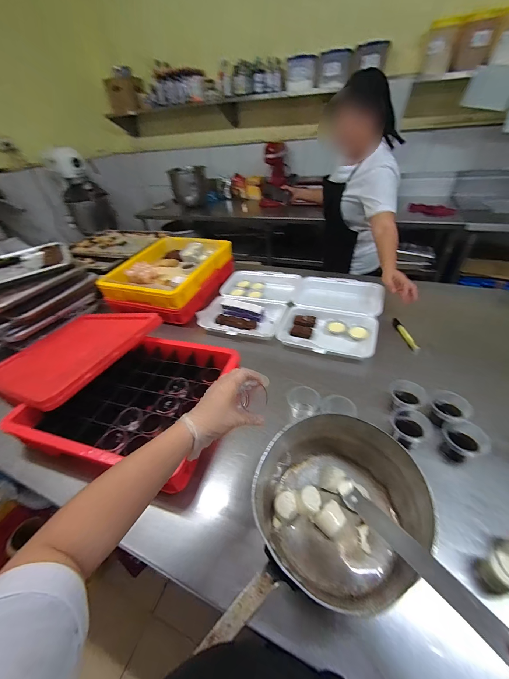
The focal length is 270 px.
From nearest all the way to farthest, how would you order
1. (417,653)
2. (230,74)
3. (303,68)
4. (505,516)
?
(417,653) < (505,516) < (303,68) < (230,74)

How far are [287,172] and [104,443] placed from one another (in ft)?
8.077

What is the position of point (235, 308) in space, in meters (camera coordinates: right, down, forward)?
(-0.070, -0.113, 0.965)

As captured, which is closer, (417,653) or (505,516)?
(417,653)

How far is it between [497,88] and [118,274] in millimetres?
2174

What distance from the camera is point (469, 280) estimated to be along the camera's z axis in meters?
1.785

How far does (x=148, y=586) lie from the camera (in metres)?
1.063

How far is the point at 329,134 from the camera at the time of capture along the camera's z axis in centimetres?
112.9

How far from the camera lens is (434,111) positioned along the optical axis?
1.692m

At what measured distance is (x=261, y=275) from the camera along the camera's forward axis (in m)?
1.132

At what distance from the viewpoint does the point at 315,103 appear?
202.0cm

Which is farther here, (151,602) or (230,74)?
(230,74)

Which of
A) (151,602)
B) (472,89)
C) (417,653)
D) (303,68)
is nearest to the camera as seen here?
(417,653)

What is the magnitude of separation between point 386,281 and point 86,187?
238.5cm

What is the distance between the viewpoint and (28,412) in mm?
610

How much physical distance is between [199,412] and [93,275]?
0.935 metres

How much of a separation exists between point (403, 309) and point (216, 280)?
2.288ft

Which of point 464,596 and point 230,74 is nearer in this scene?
point 464,596

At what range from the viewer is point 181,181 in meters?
2.255

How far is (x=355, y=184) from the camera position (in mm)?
1114

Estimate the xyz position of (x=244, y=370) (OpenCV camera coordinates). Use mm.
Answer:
(-15, 49, 422)

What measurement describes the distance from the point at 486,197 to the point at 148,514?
271.0 cm

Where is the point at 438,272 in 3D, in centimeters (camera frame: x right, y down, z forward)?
(125.9, -46.1, 182.3)
